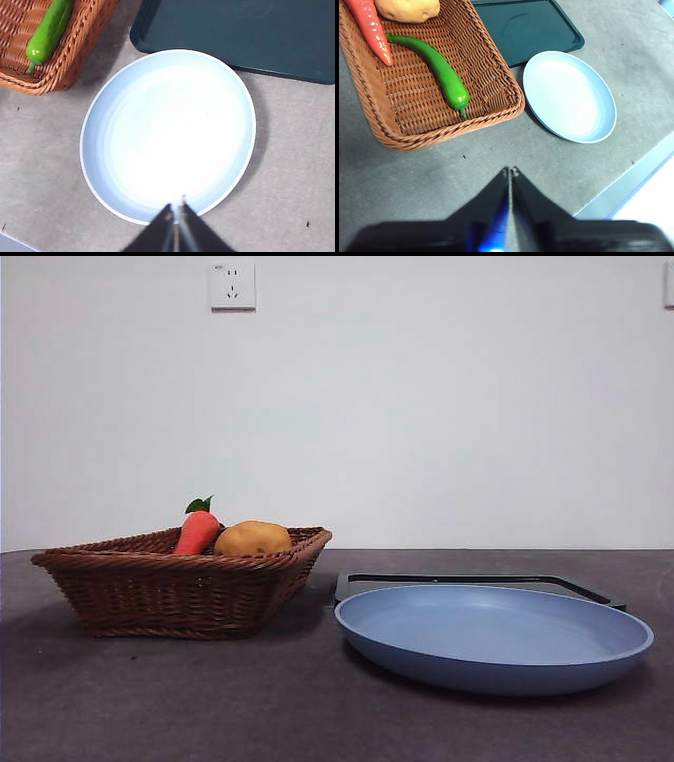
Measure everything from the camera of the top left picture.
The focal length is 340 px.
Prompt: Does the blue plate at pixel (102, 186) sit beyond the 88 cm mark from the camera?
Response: No

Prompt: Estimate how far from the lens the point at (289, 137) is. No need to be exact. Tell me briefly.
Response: Close to 35 cm.

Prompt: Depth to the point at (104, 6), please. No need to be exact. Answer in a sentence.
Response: That's 44 cm.

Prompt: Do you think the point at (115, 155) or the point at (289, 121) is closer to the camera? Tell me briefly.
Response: Looks like the point at (289, 121).

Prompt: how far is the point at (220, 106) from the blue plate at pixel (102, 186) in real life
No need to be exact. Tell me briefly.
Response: Looks like 16 cm.

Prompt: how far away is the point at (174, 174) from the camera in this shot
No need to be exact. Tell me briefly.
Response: About 37 cm.

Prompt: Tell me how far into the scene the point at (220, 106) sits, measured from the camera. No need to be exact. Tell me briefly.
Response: Somewhere near 38 cm.

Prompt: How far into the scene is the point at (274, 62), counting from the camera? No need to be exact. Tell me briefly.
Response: Roughly 38 cm.

